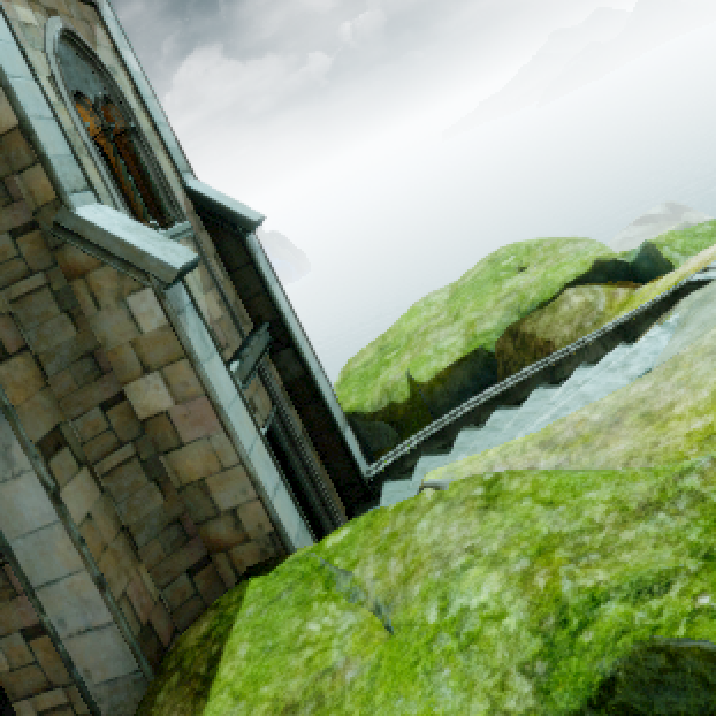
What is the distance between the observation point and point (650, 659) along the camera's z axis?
4.14 meters

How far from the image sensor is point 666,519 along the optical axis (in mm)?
4907

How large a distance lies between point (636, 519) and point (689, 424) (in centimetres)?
95

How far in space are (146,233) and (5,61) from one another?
90.8 inches

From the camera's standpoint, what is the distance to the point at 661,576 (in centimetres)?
442

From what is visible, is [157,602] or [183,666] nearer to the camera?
[183,666]

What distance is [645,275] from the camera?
36.5 feet

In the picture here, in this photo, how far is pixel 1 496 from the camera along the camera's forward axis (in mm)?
6792

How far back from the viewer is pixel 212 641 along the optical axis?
6.90 metres

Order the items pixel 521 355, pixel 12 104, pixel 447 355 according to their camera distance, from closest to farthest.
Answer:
1. pixel 12 104
2. pixel 521 355
3. pixel 447 355

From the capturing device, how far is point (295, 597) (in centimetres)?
670

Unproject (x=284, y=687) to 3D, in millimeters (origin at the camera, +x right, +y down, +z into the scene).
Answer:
(-606, 2439, 5901)

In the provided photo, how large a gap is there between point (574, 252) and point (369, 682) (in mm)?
9595

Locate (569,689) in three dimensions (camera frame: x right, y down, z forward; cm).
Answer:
(108, 172, 437)

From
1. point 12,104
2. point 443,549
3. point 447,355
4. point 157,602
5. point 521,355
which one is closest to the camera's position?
point 443,549

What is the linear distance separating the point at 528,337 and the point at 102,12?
8.37 meters

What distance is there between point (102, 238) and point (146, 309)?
0.87 m

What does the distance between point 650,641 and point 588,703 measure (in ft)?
1.56

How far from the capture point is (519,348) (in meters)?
12.0

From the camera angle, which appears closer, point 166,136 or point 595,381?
point 595,381

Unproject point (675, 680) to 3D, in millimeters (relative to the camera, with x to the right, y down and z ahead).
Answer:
(1519, 1541, 4098)

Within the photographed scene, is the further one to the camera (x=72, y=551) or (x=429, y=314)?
(x=429, y=314)

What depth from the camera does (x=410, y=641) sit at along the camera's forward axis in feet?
17.5
